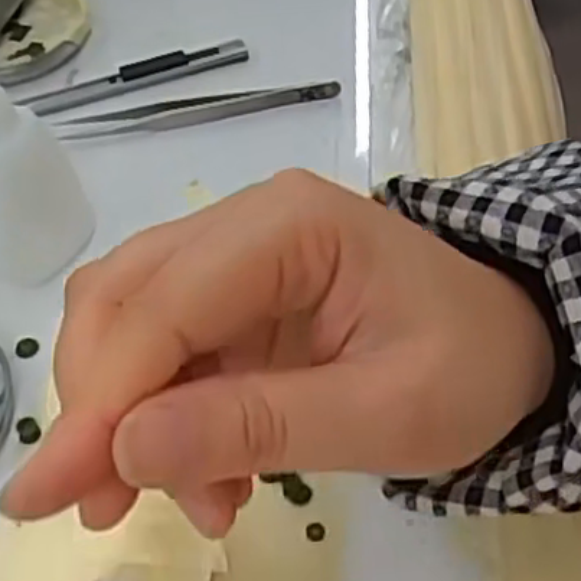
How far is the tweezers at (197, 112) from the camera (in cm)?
41.8
